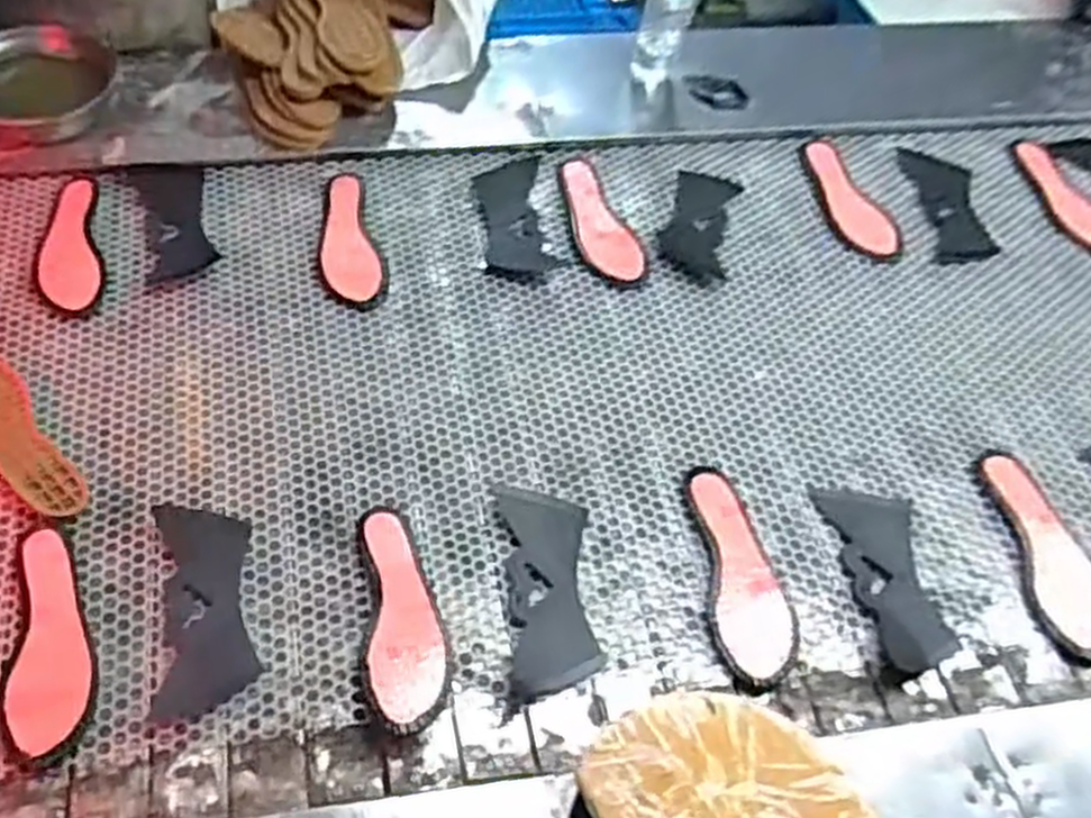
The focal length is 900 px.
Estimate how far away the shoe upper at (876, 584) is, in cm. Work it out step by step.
Opposite edges: (845, 490), (924, 673)
Real span ≈ 19.4 cm
Span in the image = √((924 − 845)² + (673 − 490)²) = 199 px
Distance = focal length × real span ÷ span in the image = 900 × 19.4 ÷ 199 = 87.7 cm
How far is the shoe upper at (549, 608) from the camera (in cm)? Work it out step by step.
Opposite edges: (514, 487), (530, 703)
Real span ≈ 20.6 cm
Span in the image = √((530 − 514)² + (703 − 487)²) = 217 px
Distance = focal length × real span ÷ span in the image = 900 × 20.6 ÷ 217 = 85.4 cm
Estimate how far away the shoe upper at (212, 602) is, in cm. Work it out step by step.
Opposite edges: (197, 509), (195, 721)
Real span ≈ 19.8 cm
Span in the image = √((197 − 195)² + (721 − 509)²) = 212 px
Distance = focal length × real span ÷ span in the image = 900 × 19.8 ÷ 212 = 84.1 cm
